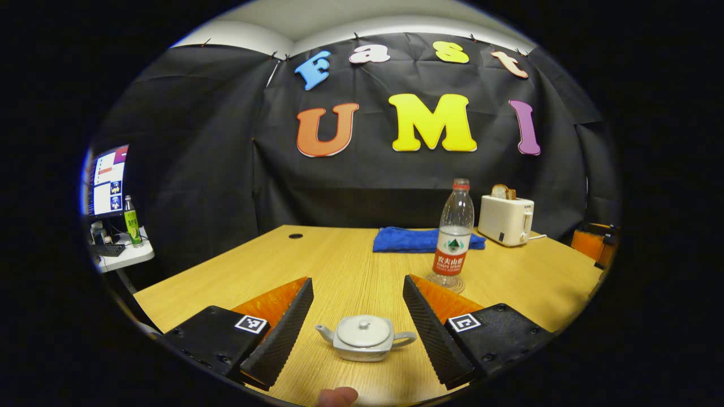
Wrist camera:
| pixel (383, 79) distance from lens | 64.5 centimeters |
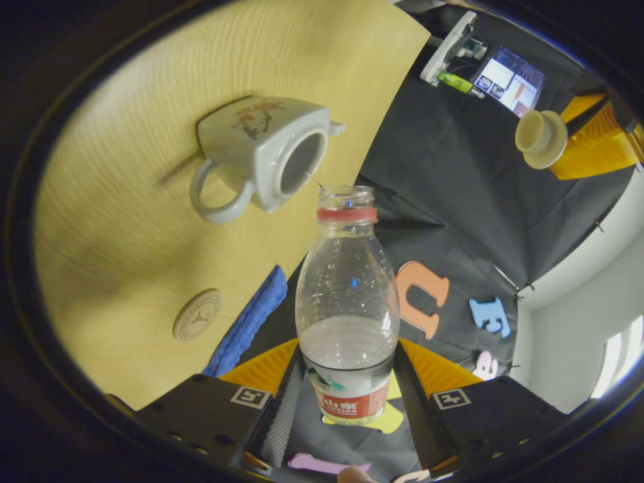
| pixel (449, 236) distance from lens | 108.3 centimeters |
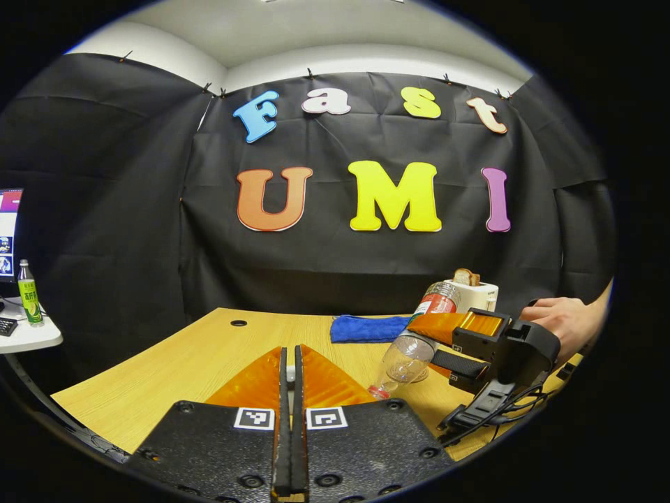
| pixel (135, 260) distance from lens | 55.4 centimeters |
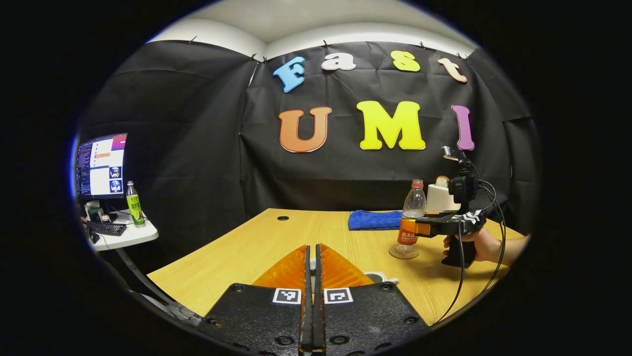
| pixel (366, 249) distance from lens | 39.8 centimeters |
